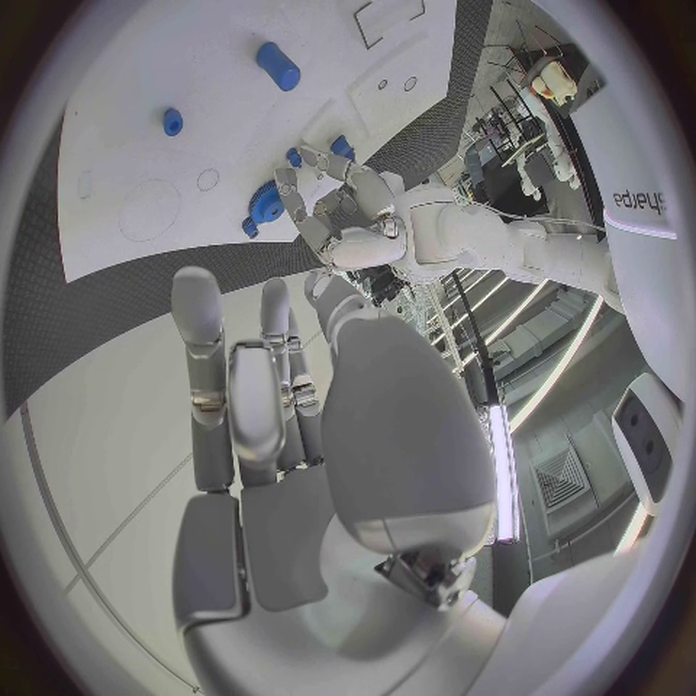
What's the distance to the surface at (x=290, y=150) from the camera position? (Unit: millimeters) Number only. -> 181
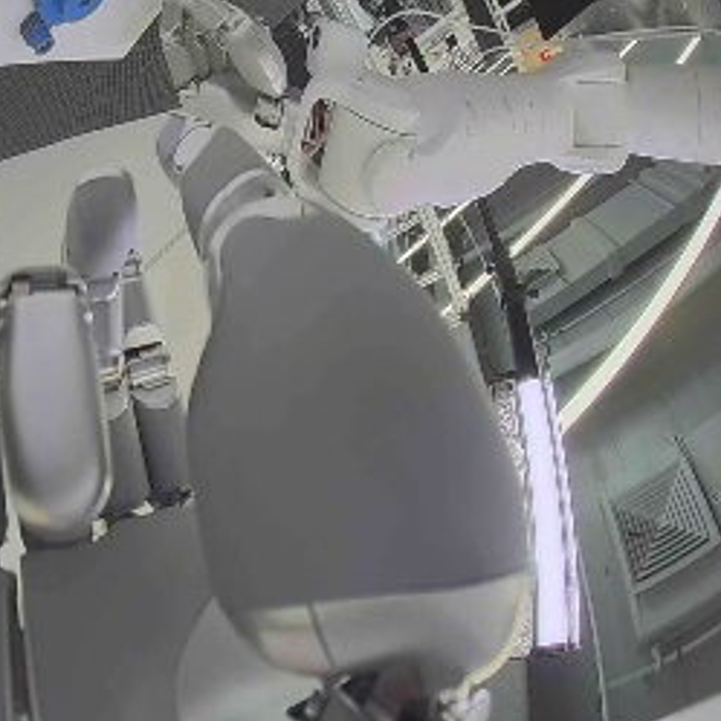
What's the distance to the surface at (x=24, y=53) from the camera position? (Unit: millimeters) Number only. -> 170
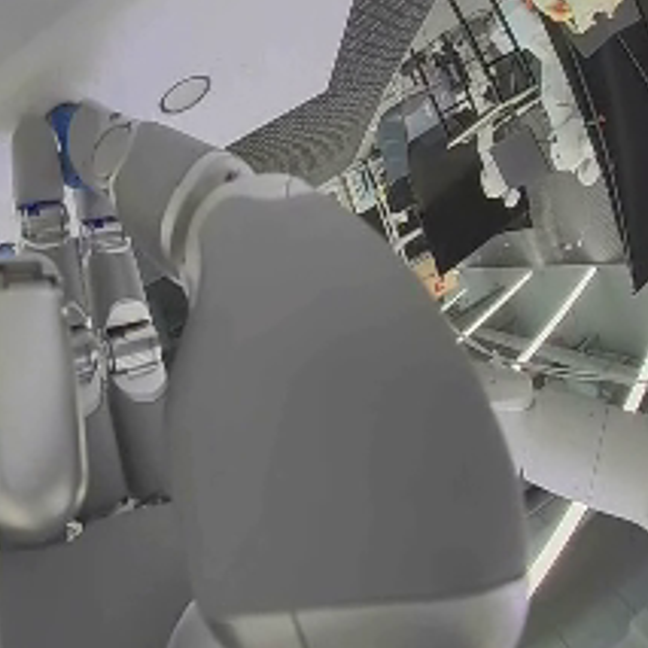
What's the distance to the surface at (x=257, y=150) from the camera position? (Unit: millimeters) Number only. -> 293
